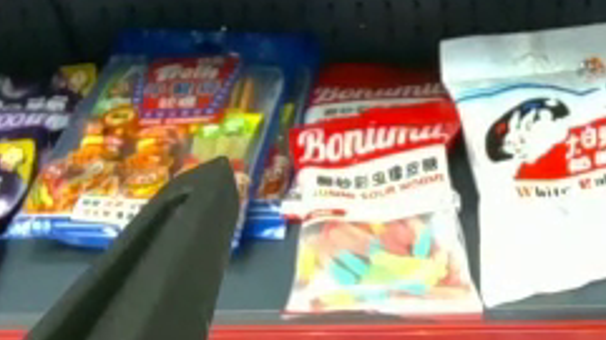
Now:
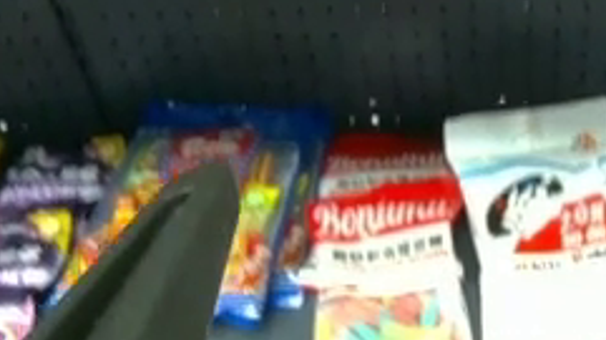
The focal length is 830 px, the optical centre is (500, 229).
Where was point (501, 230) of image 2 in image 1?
[502, 155]
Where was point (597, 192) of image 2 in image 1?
[605, 116]
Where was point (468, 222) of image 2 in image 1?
[466, 148]
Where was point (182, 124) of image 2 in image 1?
[158, 52]
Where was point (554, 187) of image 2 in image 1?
[559, 111]
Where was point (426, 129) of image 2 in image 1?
[421, 58]
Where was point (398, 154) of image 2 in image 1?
[391, 84]
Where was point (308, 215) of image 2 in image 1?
[291, 141]
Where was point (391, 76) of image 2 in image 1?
out of view
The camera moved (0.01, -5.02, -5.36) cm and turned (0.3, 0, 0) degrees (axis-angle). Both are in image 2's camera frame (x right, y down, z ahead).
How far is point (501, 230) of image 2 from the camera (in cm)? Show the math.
In image 1: (502, 155)
Lens distortion: small
Without the rotation = (502, 155) rotated by (-0.3, 0, 0) degrees = (502, 159)
Disparity in y = 159 - 230 = -71 px
Pixels from centre = 159 - 229 = -70 px
Depth = (focal length × move down - pixels from centre × move ahead) / disparity = (830 × (-5.02) - (-70) × (-5.36)) / (-71) = (-4166.6 - 375.2) / (-71) = -4541.8 / (-71) = 64.0 cm
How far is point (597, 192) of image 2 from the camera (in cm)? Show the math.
In image 1: (605, 116)
Lens distortion: small
Without the rotation = (605, 116) rotated by (-0.3, 0, 0) degrees = (605, 120)
Disparity in y = 120 - 192 = -72 px
Pixels from centre = 120 - 229 = -109 px
Depth = (focal length × move down - pixels from centre × move ahead) / disparity = (830 × (-5.02) - (-109) × (-5.36)) / (-72) = (-4166.6 - 584.24) / (-72) = -4750.84 / (-72) = 66.0 cm
